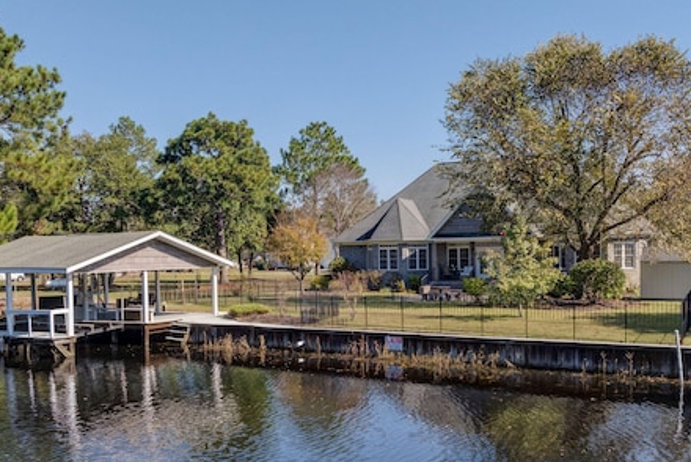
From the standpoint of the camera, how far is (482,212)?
33620mm

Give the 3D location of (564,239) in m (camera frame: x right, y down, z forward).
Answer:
(10.62, 0.44, 33.41)

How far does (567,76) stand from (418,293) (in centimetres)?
1388

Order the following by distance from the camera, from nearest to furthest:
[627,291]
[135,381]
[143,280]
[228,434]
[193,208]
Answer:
[228,434] → [135,381] → [143,280] → [627,291] → [193,208]

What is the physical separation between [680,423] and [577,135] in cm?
1670

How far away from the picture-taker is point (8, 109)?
36.6m

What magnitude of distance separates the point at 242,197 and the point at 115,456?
36.8m

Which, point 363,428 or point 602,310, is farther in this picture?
point 602,310

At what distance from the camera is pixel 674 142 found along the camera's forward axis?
29453 millimetres

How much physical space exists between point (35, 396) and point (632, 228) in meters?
28.6

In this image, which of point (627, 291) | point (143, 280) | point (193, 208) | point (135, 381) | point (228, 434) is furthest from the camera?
point (193, 208)

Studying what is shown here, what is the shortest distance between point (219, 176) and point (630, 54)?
28464 mm

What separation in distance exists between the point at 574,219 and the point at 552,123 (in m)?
4.47

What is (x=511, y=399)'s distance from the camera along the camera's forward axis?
17861 millimetres

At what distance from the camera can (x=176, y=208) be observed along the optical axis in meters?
51.5

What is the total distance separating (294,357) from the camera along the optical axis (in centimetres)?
2445

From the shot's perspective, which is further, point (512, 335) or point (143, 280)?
point (143, 280)

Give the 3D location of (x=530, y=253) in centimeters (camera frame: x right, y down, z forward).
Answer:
(732, 92, 2732)

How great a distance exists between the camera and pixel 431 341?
22.6m

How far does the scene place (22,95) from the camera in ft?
122

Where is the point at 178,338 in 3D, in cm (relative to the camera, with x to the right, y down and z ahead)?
(-671, 432, 2738)

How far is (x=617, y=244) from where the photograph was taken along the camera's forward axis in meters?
36.7

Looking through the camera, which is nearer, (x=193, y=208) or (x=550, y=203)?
(x=550, y=203)
